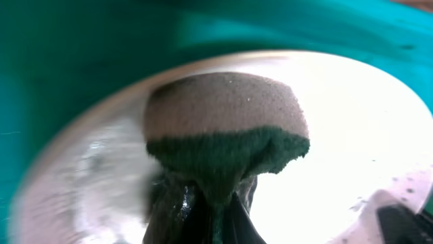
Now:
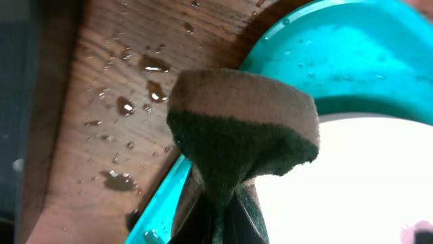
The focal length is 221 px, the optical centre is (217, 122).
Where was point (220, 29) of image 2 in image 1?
out of view
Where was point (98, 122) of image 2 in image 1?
out of view
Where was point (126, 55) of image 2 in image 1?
out of view
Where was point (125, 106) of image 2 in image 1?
out of view
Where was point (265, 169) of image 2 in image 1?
on the gripper
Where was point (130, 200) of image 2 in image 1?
out of view
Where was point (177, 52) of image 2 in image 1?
out of view
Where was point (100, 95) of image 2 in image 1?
out of view
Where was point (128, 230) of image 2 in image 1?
out of view
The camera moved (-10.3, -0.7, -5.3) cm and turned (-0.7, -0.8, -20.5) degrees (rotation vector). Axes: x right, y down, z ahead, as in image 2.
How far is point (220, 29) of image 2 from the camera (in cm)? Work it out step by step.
In image 1: out of view, so can't triangulate
Depth by eye: about 11.6 cm
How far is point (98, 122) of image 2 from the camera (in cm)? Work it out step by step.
In image 1: out of view, so can't triangulate
Depth by eye: about 15.4 cm
